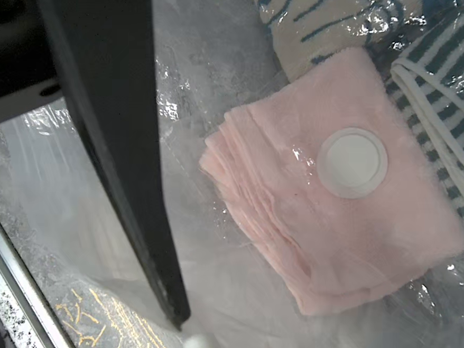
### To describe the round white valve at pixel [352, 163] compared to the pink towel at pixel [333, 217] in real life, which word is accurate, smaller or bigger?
smaller

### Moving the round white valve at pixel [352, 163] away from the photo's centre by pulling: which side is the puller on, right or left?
right

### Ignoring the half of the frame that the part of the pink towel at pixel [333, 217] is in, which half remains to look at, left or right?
left

